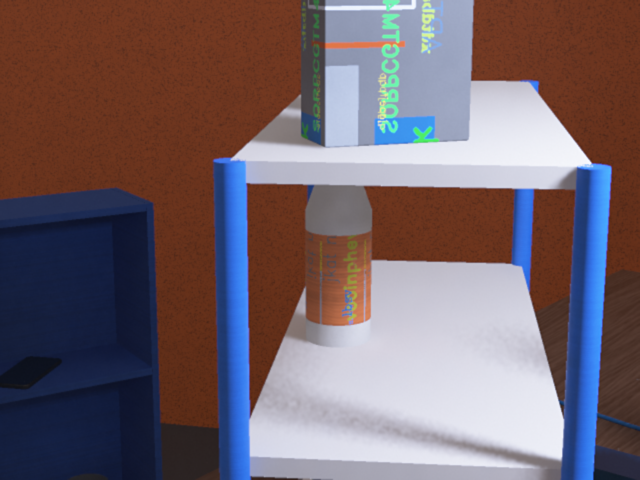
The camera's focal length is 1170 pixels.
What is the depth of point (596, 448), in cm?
96.4
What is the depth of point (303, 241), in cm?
331.2
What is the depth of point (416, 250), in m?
3.242
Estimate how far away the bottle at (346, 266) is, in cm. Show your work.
Physical size ≈ 4.3 cm
Edge pixels: (305, 266), (370, 266)
Size in the image = 370 - 305 = 65 px
Depth = focal length · physical size / size in the image = 1170 · 4.3 / 65 = 77.4 cm
